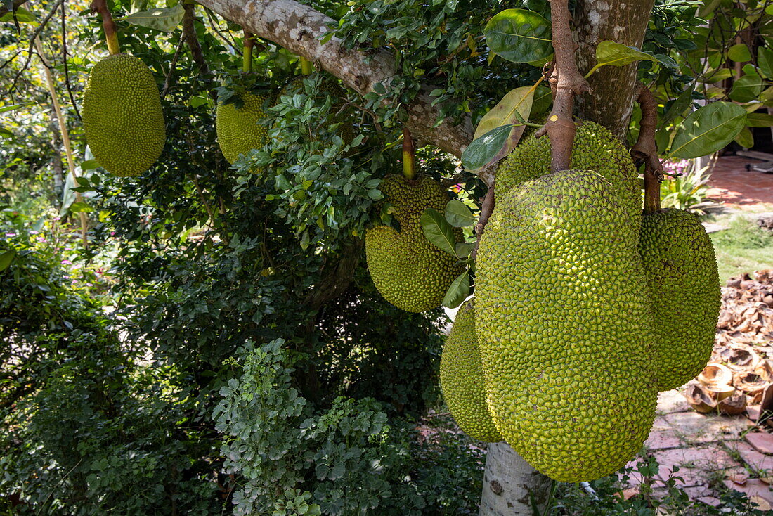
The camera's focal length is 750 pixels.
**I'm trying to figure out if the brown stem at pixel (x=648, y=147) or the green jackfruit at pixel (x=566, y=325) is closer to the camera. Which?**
The closer one is the green jackfruit.

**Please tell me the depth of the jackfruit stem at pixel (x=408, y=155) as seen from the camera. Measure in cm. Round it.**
Maybe 155 centimetres.

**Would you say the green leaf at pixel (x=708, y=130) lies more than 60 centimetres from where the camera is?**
yes

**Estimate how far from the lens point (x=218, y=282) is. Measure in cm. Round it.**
I'd estimate 203 centimetres.

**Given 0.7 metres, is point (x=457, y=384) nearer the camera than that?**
no

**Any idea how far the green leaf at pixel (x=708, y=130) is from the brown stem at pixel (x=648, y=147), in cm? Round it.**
About 11 centimetres apart.

